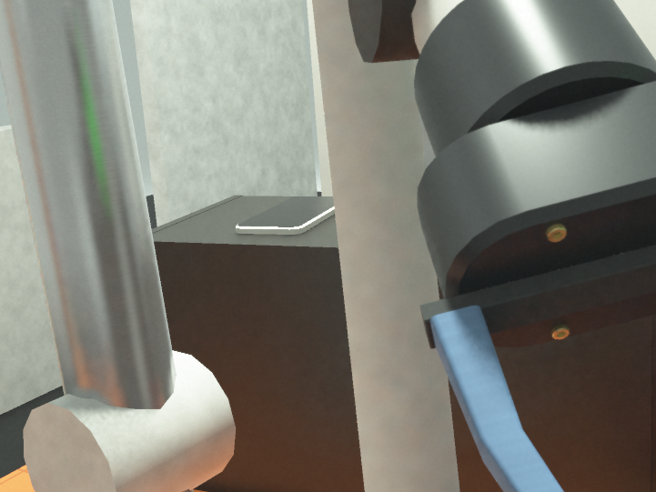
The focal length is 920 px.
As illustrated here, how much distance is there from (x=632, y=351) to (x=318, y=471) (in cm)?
31.4

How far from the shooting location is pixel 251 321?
0.848 meters

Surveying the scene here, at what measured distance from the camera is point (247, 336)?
33.61 inches

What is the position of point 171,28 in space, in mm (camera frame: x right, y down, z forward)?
(-464, -645, 2713)

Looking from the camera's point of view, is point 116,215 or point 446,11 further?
point 116,215

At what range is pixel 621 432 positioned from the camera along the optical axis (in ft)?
2.404

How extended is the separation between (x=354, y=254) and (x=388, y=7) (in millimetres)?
223

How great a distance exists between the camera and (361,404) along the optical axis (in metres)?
0.528

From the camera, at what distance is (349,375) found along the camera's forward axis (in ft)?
2.691

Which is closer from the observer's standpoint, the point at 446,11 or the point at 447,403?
the point at 446,11

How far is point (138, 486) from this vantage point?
1.981ft

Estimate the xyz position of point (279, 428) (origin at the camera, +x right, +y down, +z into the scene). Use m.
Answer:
(-0.045, 0.172, 0.866)

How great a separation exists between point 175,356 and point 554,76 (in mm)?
493

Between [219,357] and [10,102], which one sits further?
[219,357]

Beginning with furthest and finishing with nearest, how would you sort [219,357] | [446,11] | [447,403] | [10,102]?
[219,357] → [10,102] → [447,403] → [446,11]

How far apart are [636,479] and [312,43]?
2.959ft

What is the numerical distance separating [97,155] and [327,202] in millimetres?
389

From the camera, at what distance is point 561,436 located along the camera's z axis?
0.754m

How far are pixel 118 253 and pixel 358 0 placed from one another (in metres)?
0.305

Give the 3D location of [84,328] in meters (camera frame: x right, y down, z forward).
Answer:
(-0.161, 0.055, 0.606)

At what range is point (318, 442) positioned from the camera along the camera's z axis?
85.2 cm

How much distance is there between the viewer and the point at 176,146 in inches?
108.90

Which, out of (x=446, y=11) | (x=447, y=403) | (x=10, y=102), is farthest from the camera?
(x=10, y=102)
